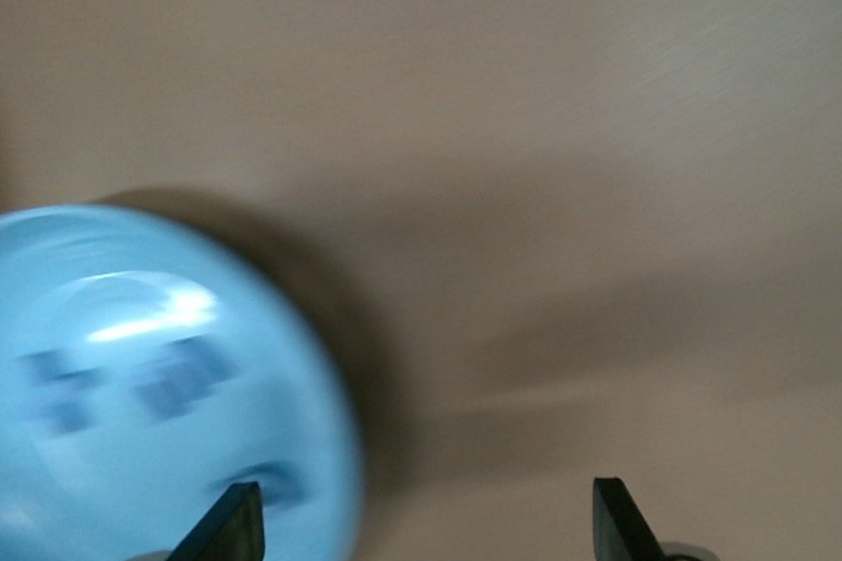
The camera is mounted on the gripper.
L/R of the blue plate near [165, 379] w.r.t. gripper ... Left
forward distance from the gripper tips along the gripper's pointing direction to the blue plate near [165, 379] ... 3.2 in
